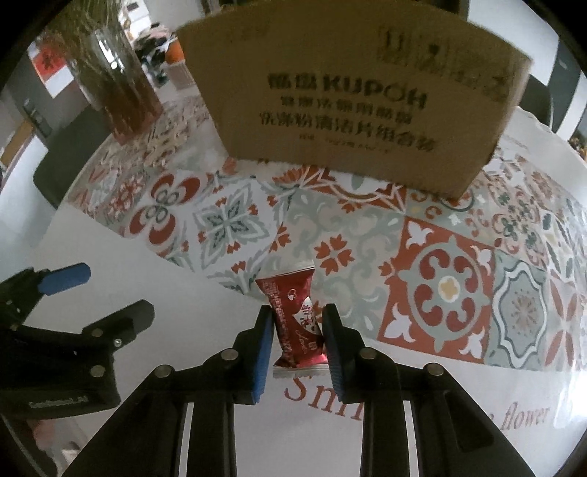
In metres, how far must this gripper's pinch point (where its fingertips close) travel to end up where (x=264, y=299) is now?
0.035

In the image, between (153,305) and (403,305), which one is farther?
(153,305)

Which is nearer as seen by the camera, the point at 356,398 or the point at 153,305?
the point at 356,398

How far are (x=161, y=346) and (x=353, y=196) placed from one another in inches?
7.92

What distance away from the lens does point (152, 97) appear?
11.27 inches

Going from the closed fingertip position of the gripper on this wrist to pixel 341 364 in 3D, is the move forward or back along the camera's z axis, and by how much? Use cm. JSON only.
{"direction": "back", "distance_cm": 5.8}

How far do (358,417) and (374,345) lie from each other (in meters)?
0.051

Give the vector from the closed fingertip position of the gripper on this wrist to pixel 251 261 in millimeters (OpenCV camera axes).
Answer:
(-35, -30, 39)

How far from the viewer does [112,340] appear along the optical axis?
0.253 ft

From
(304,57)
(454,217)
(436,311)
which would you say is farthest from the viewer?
(454,217)

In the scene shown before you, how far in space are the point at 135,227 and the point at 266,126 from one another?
0.176 metres

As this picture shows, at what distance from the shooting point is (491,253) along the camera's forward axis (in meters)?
0.142

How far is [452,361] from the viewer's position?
0.385 feet

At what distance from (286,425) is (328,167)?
0.679ft

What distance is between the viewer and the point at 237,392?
0.196 ft

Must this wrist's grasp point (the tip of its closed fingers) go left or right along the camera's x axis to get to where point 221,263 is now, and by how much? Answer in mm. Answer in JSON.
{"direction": "left", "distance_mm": 60}

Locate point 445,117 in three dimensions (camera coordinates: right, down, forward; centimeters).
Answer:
(9.4, -8.5, 10.0)

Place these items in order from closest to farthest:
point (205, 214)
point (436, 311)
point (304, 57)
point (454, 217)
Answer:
point (304, 57) → point (436, 311) → point (454, 217) → point (205, 214)

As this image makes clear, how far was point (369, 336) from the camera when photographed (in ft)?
0.445

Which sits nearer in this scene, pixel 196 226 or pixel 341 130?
pixel 341 130

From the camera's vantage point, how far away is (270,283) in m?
0.117

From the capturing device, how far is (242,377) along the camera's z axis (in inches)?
2.59

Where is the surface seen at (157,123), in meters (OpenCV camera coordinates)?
(-0.258, -0.240, 0.309)

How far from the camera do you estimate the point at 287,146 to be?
0.592 ft

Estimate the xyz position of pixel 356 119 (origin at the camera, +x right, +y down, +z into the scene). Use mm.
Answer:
(41, -92, 132)

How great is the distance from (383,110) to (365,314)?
13.6 centimetres

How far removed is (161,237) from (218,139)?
0.451 ft
